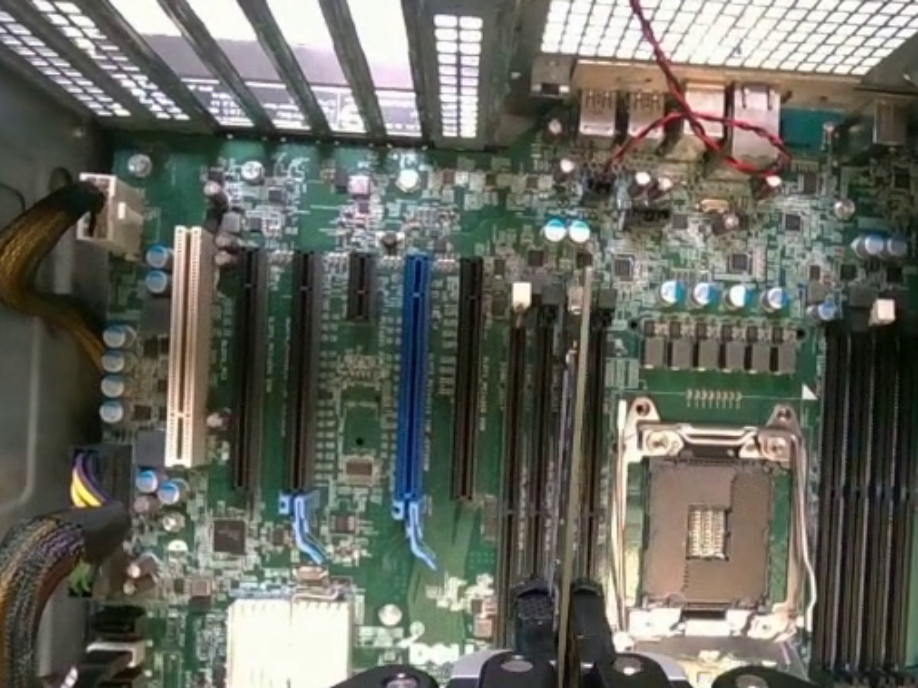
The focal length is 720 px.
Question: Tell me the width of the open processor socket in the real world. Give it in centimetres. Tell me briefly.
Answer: The open processor socket measures 7.7 centimeters across.

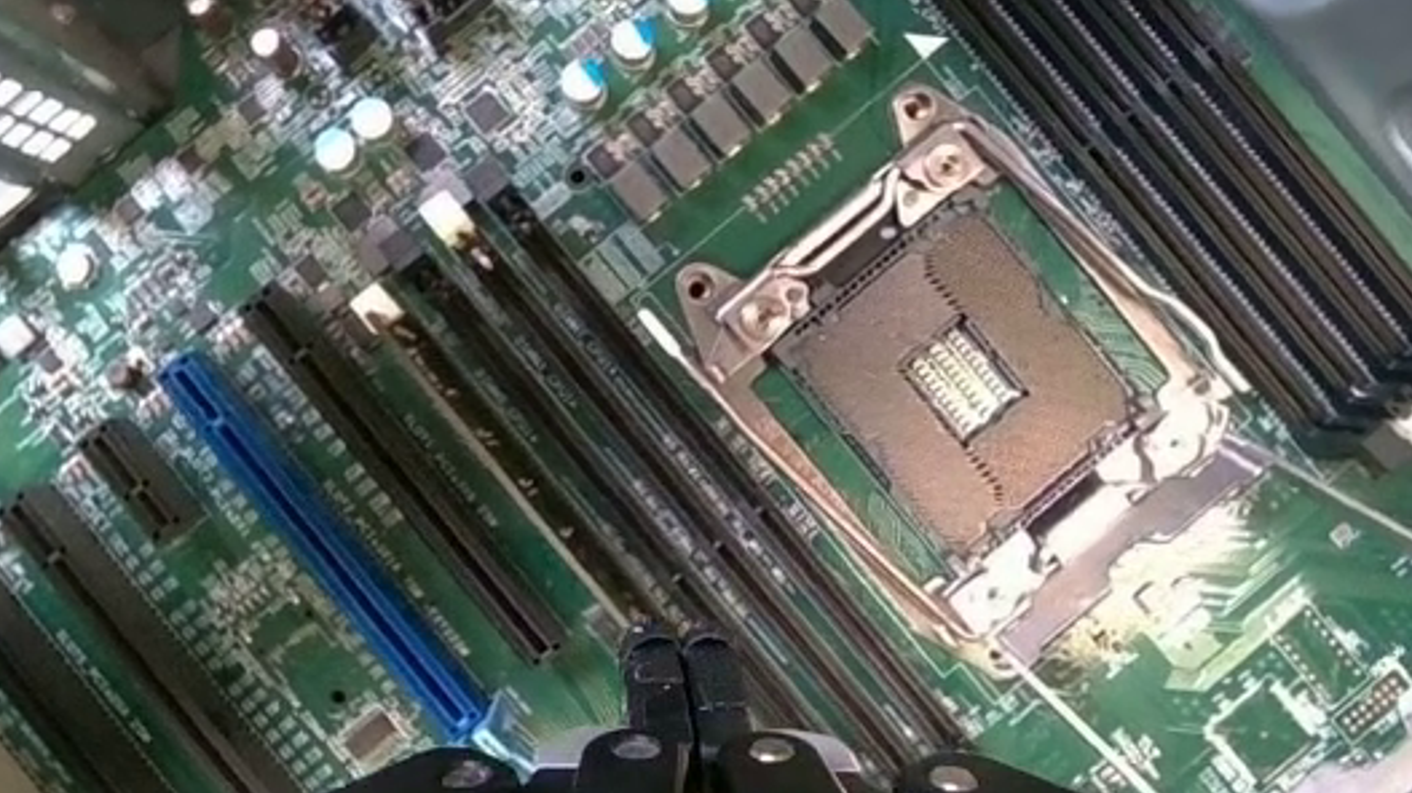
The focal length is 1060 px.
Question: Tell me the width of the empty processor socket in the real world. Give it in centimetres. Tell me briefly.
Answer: The empty processor socket measures 5.8 centimeters across.

